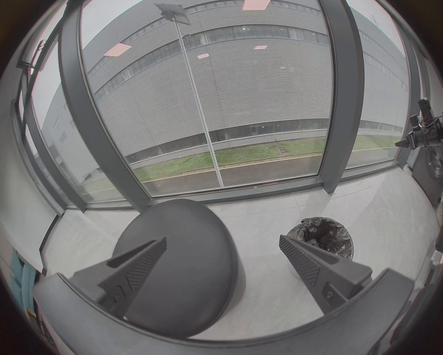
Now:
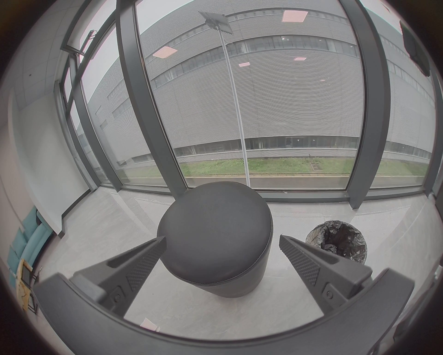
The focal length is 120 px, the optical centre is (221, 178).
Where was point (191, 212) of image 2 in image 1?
hidden
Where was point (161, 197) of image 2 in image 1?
[127, 212]
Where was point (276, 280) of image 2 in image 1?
[260, 285]
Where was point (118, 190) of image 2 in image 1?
[83, 211]
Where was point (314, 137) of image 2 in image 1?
[279, 125]
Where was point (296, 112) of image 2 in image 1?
[257, 99]
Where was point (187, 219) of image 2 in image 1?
hidden
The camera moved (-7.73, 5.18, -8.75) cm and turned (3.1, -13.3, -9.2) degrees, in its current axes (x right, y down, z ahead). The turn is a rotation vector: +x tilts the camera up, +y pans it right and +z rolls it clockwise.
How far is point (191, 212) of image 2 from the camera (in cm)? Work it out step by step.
In image 1: hidden, so can't triangulate
Depth by eye ~ 32.0 cm
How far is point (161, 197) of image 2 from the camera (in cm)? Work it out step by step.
In image 1: (127, 212)
Lens distortion: too large to triangulate
Depth by eye ~ 123.3 cm
